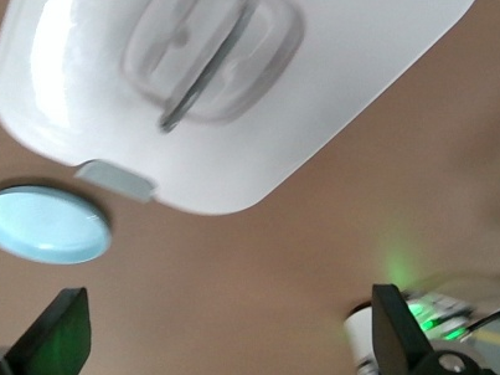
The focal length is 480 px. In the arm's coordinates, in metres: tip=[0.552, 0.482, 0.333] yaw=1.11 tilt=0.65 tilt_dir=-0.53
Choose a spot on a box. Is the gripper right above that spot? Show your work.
Box: at (235, 8)
Where the gripper would land: (255, 9)
Error right in the image ≈ -0.012 m
Error up in the image ≈ 0.002 m
Image right, in the arm's axes = (cos(yaw), sin(yaw)) = (cos(1.11), sin(1.11)) = (0.445, 0.896)
Image up, in the arm's axes = (-sin(yaw), cos(yaw)) = (-0.896, 0.445)
Move = error right × image right + error up × image up = -0.012 × (0.445, 0.896) + 0.002 × (-0.896, 0.445) = (-0.007, -0.010) m
Goal = tip + move = (0.552, 0.482) + (-0.007, -0.010) = (0.545, 0.472) m
Distance to move = √((-0.007)² + (-0.010)²) = 0.012 m
Lined up (within 0.02 m)? 0.012 < 0.02, so yes
